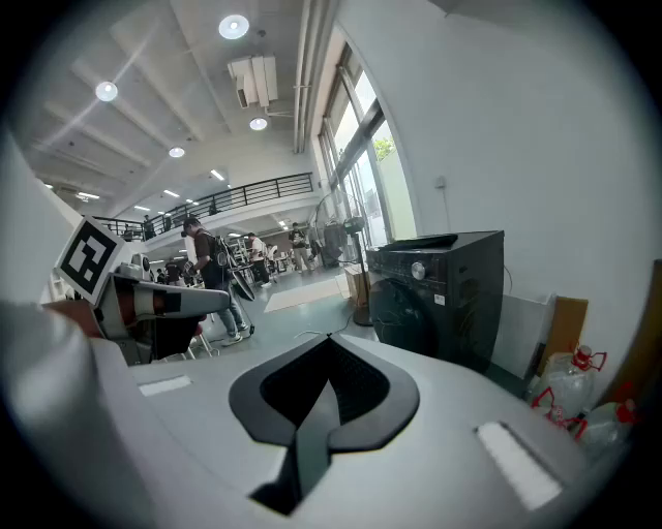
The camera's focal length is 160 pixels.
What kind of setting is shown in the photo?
a large indoor workspace or lab
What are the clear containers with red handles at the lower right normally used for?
holding water or other liquids
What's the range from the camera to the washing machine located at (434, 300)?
46 cm
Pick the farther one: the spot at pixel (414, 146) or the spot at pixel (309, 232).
The spot at pixel (309, 232)
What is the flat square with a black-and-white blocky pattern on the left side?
a fiducial marker tag
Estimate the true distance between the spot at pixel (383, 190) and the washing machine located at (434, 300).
221 cm
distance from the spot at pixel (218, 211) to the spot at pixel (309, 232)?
310 cm
